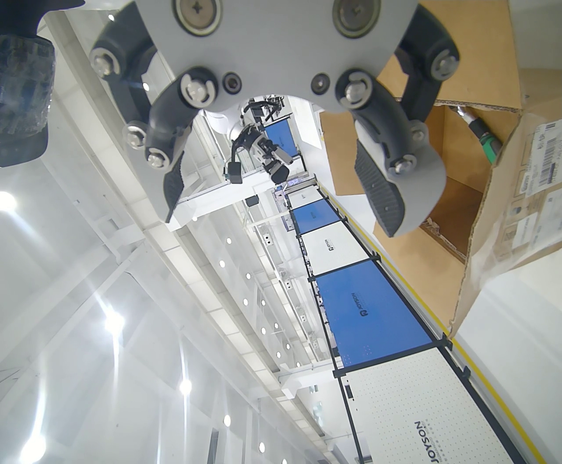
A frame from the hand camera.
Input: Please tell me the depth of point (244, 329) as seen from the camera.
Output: 24.1 feet
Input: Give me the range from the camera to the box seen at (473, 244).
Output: 0.5 feet
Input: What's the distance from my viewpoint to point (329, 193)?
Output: 18.1 feet
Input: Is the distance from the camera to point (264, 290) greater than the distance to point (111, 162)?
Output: Yep
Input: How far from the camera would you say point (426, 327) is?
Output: 7.2 feet
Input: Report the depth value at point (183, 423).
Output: 14.6 feet
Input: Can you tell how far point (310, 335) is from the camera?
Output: 26.9 feet
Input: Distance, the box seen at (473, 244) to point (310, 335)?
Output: 29.9 feet
